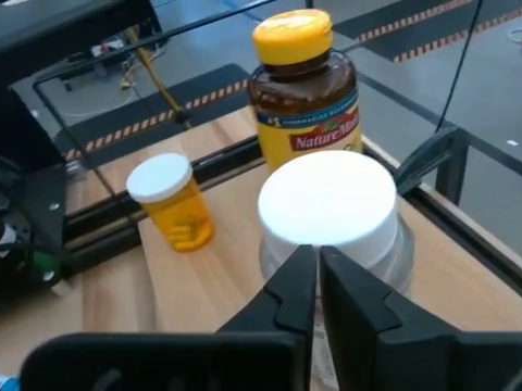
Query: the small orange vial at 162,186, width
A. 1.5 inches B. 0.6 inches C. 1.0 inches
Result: A
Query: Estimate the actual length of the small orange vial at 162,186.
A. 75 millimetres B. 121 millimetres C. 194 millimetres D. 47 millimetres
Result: A
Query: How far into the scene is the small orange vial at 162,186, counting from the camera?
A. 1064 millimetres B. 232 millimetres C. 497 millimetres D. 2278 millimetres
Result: B
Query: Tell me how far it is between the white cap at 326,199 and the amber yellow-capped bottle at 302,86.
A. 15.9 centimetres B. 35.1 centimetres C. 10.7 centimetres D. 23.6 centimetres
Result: C
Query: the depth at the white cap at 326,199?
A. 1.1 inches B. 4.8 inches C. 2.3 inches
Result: B
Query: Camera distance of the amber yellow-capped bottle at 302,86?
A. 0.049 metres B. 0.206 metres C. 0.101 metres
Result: B
